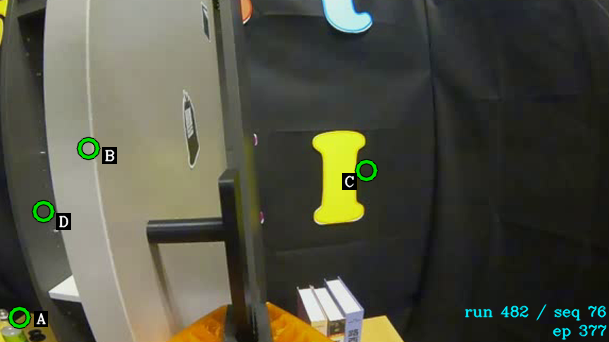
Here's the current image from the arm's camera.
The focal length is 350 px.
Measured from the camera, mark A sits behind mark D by 10.1 inches.
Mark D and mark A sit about 26.7 inches from each other.
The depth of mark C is 40.9 inches.
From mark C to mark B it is 38.7 inches.
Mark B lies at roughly 3.4 inches from the camera.
